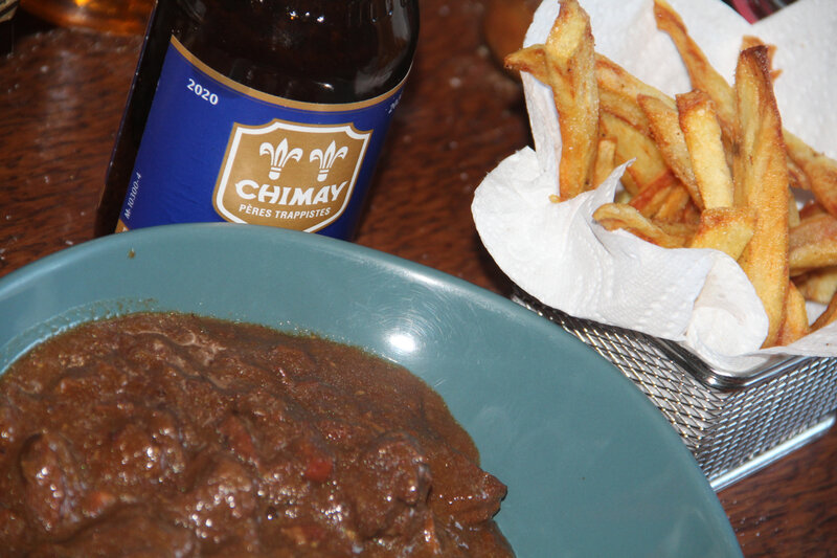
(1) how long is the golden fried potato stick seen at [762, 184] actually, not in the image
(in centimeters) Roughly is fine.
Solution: about 8 cm
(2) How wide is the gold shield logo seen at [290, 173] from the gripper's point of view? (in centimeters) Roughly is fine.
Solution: about 4 cm
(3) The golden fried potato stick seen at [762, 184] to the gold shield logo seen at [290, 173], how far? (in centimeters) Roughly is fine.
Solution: about 13 cm
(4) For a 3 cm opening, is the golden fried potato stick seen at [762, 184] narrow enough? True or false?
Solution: true
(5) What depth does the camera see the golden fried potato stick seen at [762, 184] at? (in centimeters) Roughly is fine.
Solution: about 38 cm
